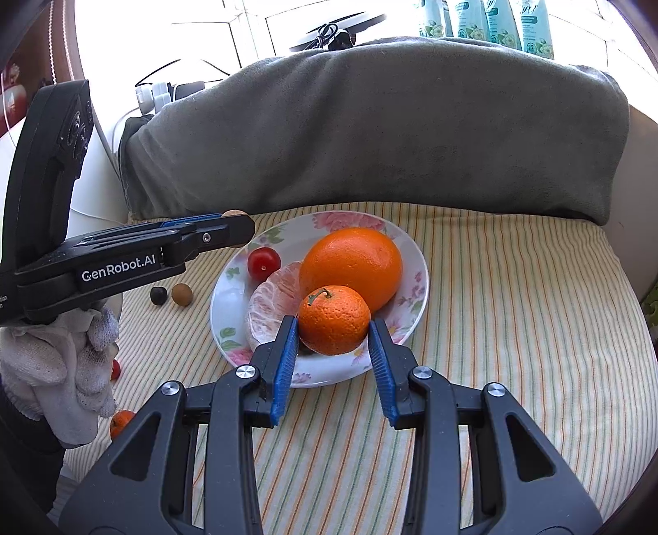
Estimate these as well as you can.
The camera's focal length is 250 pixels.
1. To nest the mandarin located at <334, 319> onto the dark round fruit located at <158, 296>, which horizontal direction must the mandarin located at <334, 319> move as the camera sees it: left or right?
left
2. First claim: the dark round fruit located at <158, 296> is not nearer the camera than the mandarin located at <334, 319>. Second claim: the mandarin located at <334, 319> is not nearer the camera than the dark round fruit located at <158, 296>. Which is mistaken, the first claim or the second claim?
the second claim
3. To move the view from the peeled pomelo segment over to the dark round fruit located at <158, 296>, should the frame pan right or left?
left
